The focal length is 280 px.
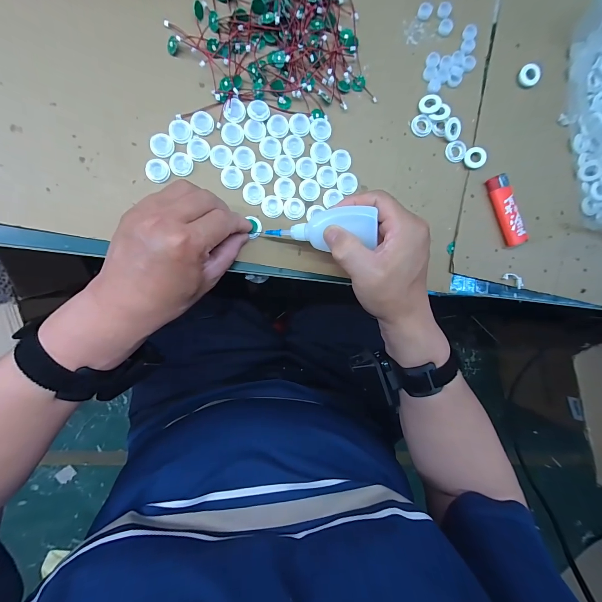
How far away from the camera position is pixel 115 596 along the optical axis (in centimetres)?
18.9

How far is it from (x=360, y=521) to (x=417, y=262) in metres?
0.227

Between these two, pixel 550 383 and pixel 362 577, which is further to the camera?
pixel 550 383

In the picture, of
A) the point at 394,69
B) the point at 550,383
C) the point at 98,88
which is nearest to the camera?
the point at 98,88

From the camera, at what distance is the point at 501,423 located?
1248 millimetres

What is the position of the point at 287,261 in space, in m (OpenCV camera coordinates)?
(-0.015, -0.043, 0.305)

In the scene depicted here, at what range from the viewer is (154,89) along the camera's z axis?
0.917 feet

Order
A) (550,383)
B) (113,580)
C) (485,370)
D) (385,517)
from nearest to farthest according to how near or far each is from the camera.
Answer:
(113,580), (385,517), (550,383), (485,370)

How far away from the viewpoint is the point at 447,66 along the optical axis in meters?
0.309

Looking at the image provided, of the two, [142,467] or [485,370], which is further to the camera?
[485,370]

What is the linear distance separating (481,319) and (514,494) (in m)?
0.907

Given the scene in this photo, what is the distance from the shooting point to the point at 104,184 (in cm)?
27.9

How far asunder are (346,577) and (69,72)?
0.495 meters

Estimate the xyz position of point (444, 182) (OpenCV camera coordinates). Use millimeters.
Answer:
(164, -135, 320)

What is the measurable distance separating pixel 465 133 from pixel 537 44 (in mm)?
138

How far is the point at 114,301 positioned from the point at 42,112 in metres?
0.208

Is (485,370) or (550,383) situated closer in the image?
(550,383)

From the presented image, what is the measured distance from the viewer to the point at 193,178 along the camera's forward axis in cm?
28.6

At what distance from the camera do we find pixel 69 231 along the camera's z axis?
0.913ft

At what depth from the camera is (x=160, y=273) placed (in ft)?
0.726

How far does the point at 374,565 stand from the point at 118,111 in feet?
1.506

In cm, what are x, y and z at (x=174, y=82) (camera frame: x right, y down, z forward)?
(-12.7, -22.1, 28.2)

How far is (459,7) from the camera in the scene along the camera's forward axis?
309 mm
